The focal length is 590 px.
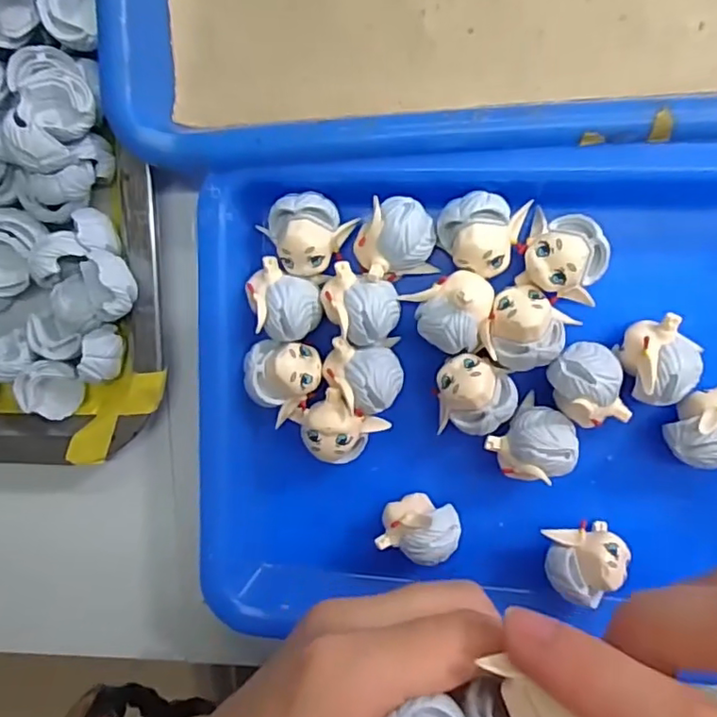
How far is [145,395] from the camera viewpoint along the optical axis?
0.733 ft

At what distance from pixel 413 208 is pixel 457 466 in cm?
9.5

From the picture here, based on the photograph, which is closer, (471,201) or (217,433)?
(471,201)

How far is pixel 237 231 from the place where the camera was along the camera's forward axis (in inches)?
8.24

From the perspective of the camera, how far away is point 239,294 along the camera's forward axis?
0.213 meters

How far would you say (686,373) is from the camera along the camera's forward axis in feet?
0.623

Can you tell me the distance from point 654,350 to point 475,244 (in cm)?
6.7

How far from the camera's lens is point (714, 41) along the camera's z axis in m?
0.196

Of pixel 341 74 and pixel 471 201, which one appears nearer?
pixel 471 201

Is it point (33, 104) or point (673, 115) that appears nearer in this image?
point (673, 115)

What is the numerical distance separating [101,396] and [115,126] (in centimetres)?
10.5

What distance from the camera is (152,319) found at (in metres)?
0.221

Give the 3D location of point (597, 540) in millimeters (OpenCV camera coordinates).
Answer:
(83, 63, 204)

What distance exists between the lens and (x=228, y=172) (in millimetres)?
202

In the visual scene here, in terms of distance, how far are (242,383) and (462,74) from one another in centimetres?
13.5

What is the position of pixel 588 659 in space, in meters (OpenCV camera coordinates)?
(0.051, 0.067, 0.131)

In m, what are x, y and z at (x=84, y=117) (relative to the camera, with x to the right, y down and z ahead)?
(-0.093, -0.082, 0.200)

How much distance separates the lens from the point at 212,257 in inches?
8.16

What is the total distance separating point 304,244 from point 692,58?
144mm

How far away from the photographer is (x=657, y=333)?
19.3 cm
